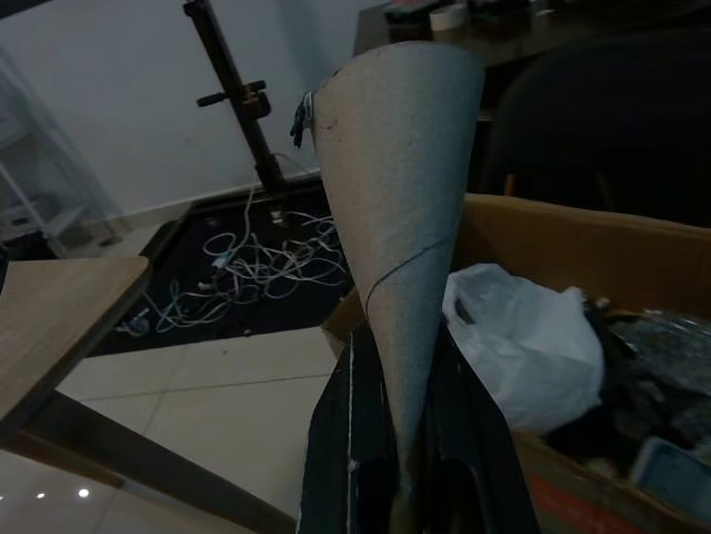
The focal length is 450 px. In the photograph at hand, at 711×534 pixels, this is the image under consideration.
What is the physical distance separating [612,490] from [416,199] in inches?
11.25

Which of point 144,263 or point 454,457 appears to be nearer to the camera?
point 454,457

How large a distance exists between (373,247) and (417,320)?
16 mm

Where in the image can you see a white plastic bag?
[517, 344]

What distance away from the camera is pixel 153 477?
567 mm

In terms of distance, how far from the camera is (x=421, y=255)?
81 millimetres

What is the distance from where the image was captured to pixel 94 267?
499 mm

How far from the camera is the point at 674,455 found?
1.015ft

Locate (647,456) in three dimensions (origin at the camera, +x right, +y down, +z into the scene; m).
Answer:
(0.209, 0.138, 0.317)

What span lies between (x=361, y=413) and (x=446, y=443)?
0.52 inches

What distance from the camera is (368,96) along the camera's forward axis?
9.2 cm

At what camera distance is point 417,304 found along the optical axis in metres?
0.078

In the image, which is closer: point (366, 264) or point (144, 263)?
point (366, 264)

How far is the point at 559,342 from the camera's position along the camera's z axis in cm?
41.5

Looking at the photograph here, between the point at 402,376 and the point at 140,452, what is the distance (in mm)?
605

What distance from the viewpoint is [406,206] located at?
0.275 feet

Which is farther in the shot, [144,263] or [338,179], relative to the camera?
[144,263]

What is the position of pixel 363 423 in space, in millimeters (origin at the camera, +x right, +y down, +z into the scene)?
(2, 24, 68)
